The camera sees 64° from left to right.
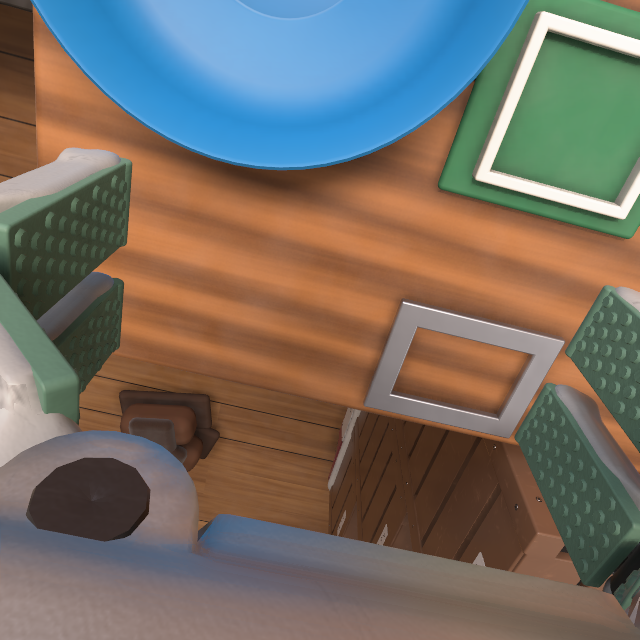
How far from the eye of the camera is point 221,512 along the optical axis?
1.694 metres

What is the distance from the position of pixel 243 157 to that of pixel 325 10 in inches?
4.34

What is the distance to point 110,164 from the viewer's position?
10.4cm

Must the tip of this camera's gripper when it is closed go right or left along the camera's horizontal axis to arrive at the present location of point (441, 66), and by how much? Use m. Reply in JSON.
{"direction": "right", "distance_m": 0.059}

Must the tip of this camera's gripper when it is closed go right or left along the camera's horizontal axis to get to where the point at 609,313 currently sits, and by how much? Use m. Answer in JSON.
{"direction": "right", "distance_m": 0.059}

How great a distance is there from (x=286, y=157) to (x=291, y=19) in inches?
3.78

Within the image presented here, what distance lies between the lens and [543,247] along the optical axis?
38.3 cm

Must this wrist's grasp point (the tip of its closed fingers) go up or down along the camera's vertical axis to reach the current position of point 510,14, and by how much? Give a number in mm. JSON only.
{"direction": "up", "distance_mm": 146}

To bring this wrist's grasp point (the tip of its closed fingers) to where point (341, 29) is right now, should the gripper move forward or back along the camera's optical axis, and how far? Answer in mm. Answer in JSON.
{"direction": "forward", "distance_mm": 178}

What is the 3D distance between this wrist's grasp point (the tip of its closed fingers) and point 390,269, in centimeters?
27.4

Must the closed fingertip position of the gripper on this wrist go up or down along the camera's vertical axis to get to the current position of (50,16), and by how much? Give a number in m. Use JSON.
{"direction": "up", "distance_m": 0.149}

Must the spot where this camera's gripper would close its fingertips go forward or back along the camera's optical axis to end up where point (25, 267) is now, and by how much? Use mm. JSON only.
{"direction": "back", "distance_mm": 51}

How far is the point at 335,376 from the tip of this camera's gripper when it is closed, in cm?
32.4

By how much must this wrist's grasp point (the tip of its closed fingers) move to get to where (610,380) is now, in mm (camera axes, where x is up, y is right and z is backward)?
(-14, 57, 17)

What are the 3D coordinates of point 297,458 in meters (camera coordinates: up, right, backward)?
(-0.426, -0.069, -1.560)

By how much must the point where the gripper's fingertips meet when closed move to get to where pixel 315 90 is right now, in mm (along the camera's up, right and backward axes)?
(141, -10, -185)

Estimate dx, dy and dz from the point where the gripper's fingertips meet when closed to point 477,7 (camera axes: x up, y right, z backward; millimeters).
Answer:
(163, 76, -138)

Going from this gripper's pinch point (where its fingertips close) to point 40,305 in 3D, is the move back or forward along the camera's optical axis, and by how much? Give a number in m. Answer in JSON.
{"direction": "back", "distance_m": 0.043}

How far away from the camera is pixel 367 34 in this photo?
0.997 feet

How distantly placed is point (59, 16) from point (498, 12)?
0.220 metres
